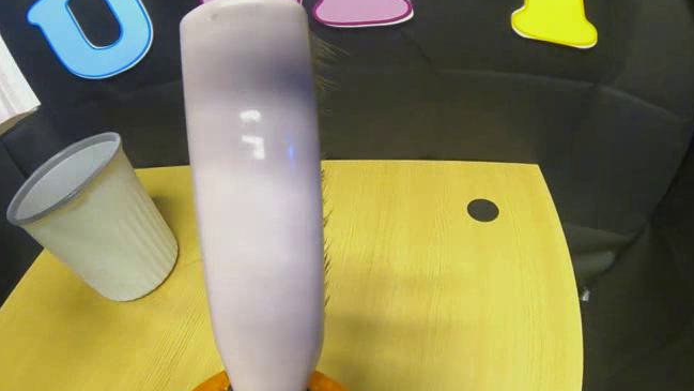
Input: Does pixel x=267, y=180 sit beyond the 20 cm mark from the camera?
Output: no
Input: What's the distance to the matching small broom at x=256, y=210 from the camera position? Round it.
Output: The camera is 8 cm from the matching small broom at x=256, y=210.
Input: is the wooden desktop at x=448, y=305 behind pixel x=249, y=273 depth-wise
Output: yes
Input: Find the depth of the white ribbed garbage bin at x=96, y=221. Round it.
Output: The camera is 36 cm from the white ribbed garbage bin at x=96, y=221.
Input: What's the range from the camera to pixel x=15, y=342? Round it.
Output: The camera is 40 cm from pixel x=15, y=342.
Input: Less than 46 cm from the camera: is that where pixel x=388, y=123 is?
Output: no
